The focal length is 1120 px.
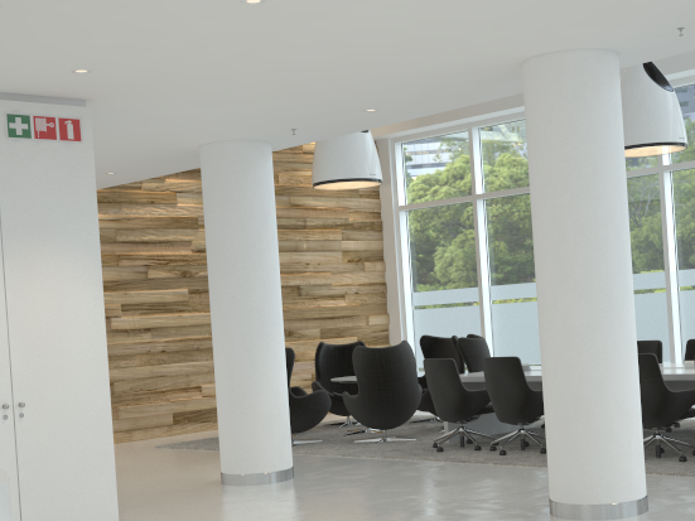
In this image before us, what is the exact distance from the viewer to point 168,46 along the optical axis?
22.1 ft

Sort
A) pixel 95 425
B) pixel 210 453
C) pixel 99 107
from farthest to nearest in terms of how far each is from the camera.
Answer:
pixel 210 453 → pixel 99 107 → pixel 95 425

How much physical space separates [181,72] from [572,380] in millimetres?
3255

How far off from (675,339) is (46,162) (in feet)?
31.1

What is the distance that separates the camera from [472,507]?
802cm

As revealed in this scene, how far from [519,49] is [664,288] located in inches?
332

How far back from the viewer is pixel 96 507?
309 inches

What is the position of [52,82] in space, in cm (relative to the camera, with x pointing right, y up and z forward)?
(-192, 116, 752)

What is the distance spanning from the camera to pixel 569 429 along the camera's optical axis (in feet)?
24.0

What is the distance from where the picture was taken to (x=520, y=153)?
1660 cm

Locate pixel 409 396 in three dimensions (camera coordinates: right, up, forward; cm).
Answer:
(69, -152, 1243)

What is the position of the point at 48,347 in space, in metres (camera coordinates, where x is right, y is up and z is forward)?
(-2.03, -0.60, 7.75)

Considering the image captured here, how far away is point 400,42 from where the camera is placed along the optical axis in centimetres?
694

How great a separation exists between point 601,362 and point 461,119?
387 inches

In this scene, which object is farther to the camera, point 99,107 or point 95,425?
point 99,107

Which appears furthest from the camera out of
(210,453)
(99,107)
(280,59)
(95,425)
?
(210,453)

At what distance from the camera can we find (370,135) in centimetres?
1387

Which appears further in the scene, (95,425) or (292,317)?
(292,317)

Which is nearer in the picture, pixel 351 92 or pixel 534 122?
pixel 534 122

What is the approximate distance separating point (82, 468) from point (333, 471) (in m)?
3.27

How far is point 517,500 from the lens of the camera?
8.20m

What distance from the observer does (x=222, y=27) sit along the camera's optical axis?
6380mm

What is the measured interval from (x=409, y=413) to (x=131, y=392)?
437 centimetres
